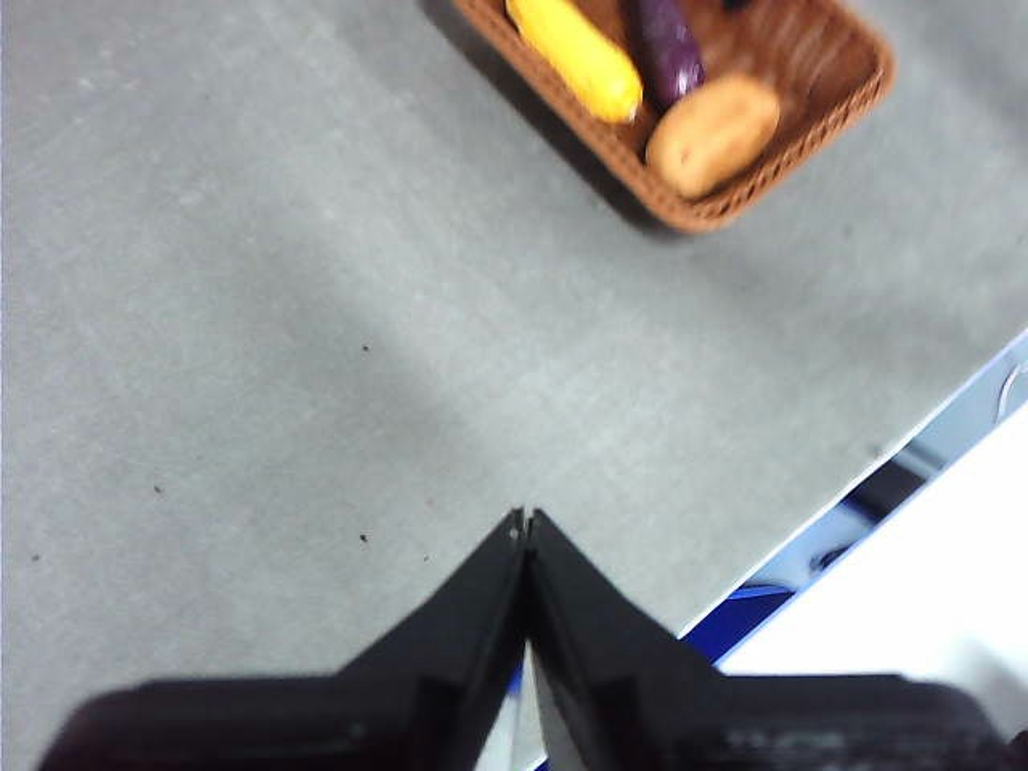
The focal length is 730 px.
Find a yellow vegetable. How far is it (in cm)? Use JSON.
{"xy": [598, 71], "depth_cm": 48.2}
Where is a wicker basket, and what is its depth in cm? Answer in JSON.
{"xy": [826, 65], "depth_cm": 48.5}
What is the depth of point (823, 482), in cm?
44.3
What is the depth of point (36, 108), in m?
0.524
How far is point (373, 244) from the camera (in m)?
0.492
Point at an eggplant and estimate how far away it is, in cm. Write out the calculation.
Position in the image: (669, 48)
Edge pixels: (640, 57), (696, 42)
Size in the image = sqrt((696 - 640)**2 + (57 - 42)**2) = 58 px
True size ~ 4.0 cm
Depth = focal length * true size / size in the image = 730 * 4.0 / 58 = 50.3 cm
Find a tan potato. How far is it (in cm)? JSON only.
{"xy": [715, 129], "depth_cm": 47.0}
